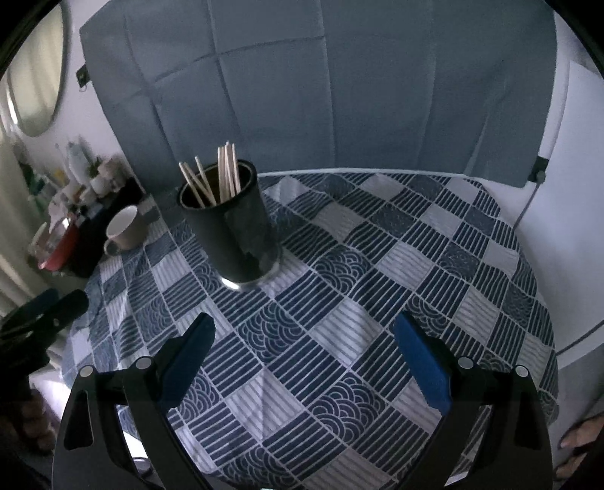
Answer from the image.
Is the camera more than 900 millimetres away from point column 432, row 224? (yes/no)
No

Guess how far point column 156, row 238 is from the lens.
46.0 centimetres

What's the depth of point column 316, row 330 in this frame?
30.2 centimetres

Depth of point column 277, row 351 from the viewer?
28.8 centimetres

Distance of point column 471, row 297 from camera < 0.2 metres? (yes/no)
No

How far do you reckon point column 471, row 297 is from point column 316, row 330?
25.1 centimetres

